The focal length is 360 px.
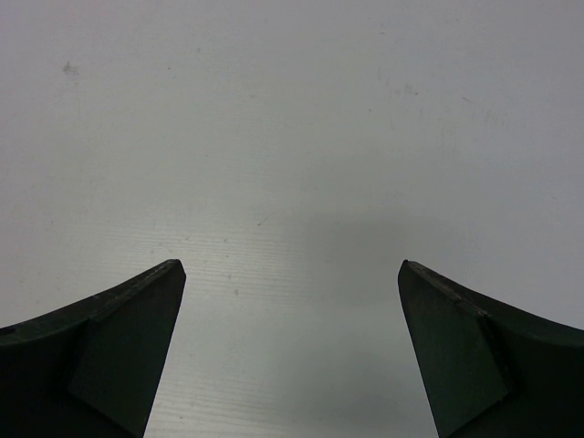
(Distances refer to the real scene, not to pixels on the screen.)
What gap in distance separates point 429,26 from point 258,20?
0.20m

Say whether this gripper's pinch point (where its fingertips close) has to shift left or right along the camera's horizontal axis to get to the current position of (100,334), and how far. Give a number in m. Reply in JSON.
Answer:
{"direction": "left", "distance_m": 0.046}

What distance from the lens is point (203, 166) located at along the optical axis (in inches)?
14.25

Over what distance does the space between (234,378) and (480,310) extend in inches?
10.72

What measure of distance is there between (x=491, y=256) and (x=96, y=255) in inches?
14.92

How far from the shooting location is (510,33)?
41.4 cm

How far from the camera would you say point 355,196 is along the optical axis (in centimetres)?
35.9

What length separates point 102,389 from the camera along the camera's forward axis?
3.47 inches

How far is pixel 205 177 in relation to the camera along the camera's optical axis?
14.14 inches

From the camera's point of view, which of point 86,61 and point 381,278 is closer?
point 381,278

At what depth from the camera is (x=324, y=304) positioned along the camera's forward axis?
33.2 cm

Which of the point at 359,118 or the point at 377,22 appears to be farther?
the point at 377,22

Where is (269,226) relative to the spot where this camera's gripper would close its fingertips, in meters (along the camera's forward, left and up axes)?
(0.200, 0.019, 0.012)

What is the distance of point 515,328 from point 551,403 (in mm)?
17

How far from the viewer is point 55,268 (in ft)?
1.09

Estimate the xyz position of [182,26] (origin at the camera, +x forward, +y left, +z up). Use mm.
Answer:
(403, 120, 215)

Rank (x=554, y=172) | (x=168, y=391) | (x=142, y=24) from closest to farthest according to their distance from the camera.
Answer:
(x=168, y=391) → (x=554, y=172) → (x=142, y=24)

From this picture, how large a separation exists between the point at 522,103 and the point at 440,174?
5.22 inches

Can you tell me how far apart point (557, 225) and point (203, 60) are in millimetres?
409

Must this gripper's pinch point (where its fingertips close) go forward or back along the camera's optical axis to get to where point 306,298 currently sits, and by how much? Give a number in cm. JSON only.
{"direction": "forward", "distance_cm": 18.4}

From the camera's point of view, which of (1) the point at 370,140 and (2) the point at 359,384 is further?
(1) the point at 370,140

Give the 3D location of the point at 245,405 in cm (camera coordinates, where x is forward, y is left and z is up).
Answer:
(30.9, 3.8, -16.3)

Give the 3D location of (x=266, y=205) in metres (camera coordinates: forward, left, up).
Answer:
(0.354, 0.021, 0.012)

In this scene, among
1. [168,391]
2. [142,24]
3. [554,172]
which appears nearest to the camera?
[168,391]

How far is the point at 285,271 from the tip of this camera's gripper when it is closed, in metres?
0.19

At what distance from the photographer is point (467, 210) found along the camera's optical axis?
1.176ft

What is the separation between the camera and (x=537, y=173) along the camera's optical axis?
14.60 inches
